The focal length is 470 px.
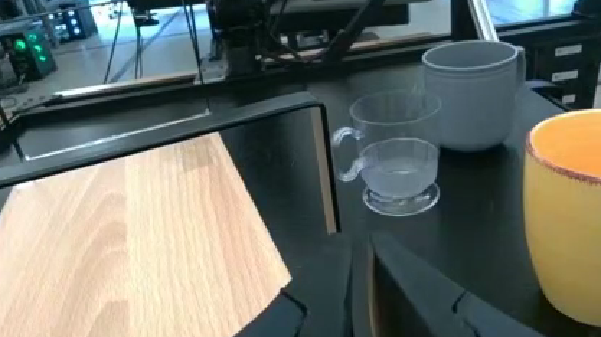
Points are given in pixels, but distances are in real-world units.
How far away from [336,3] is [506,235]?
764mm

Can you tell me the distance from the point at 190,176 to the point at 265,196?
0.075 m

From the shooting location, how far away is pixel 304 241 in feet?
1.228

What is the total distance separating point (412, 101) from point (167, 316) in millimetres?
260

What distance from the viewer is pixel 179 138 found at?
12.7 centimetres

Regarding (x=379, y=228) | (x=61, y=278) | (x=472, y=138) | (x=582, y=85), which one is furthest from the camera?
(x=582, y=85)

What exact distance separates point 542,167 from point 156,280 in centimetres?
23.1

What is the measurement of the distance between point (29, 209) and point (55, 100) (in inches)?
18.98

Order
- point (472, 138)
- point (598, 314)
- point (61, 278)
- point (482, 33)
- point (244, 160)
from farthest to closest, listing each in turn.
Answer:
point (482, 33), point (244, 160), point (472, 138), point (61, 278), point (598, 314)

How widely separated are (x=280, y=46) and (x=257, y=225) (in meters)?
0.565

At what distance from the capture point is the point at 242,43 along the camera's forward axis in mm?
745

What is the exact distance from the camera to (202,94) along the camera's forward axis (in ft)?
2.464

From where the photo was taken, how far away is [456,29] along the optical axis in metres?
0.752

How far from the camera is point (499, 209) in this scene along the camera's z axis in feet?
1.210

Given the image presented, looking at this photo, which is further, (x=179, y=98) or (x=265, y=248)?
(x=179, y=98)

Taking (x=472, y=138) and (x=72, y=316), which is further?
(x=472, y=138)

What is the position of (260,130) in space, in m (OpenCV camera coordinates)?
(-0.050, -0.048, 0.588)

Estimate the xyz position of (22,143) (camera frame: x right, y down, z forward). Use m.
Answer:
(-0.399, -0.036, 0.680)

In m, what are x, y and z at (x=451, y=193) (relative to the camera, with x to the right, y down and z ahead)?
(0.131, 0.022, 0.400)

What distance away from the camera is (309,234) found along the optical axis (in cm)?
38.2

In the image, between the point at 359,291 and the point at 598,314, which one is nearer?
the point at 598,314

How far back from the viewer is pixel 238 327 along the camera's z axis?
24.3cm

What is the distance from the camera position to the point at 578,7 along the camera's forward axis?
2.606 feet
